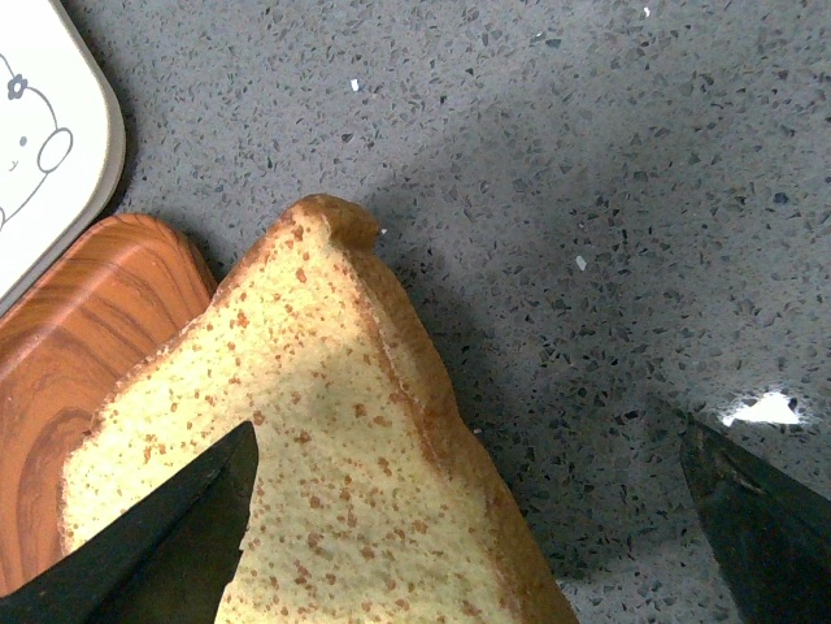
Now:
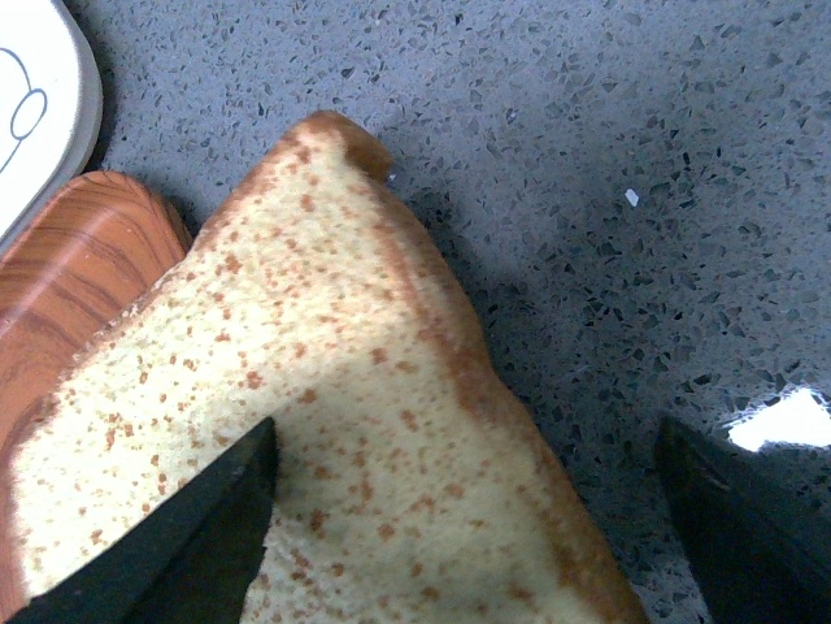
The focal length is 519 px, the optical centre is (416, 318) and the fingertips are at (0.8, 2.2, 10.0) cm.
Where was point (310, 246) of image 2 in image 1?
[304, 312]
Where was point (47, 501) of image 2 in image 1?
[93, 501]
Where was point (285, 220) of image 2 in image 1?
[283, 287]
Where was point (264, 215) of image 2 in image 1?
[267, 281]
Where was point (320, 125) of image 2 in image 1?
[311, 208]
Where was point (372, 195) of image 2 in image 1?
[352, 274]
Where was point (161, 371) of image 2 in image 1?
[188, 403]
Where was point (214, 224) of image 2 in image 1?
[228, 285]
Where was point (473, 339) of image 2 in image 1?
[438, 398]
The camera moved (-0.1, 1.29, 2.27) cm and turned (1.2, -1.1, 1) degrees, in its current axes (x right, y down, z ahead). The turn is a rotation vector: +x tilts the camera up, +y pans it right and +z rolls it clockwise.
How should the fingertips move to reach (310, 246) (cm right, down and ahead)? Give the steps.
Same point in image 1: (304, 312)
Lens distortion: small
With the camera's turn undone = (304, 312) rotated by (-1.2, 1.1, -1) degrees = (314, 325)
Disparity in y = 325 - 246 = 79 px
Pixels from centre = 325 - 318 = 7 px
Depth = (focal length * move down - pixels from centre * move ahead) / disparity = (519 * 1.29 - 7 * 2.27) / 79 = (669.51 - 15.89) / 79 = 653.62 / 79 = 8.3 cm
Right of the camera = (x - centre x) * depth / focal length = (310 - 416) * 8.3 / 519 = -1.7 cm
Down from the camera = (y - centre y) * depth / focal length = (246 - 318) * 8.3 / 519 = -1.2 cm
Offset = (right, down, depth) - fingertips = (-1.7, -1.2, 8.3) - (0.8, 2.2, 10.0) = (-2.5, -3.4, -1.7) cm
Between the fingers? no
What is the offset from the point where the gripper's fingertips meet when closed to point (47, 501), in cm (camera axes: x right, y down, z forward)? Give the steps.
Same point in image 1: (93, 501)
Lens distortion: small
With the camera's turn undone = (93, 501) rotated by (-1.2, 1.1, -1) degrees = (108, 517)
Disparity in x = 108 - 47 = 61 px
Pixels from centre = 108 - 416 = -308 px
Depth = (focal length * move right - pixels from centre * move ahead) / disparity = (519 * (-0.1) - (-308) * 2.27) / 61 = (-51.9 - (-699.16)) / 61 = 647.26 / 61 = 10.6 cm
Right of the camera = (x - centre x) * depth / focal length = (47 - 416) * 10.6 / 519 = -7.5 cm
Down from the camera = (y - centre y) * depth / focal length = (501 - 318) * 10.6 / 519 = 3.7 cm
Offset = (right, down, depth) - fingertips = (-7.5, 3.7, 10.6) - (0.8, 2.2, 10.0) = (-8.3, 1.5, 0.6) cm
Between the fingers? no
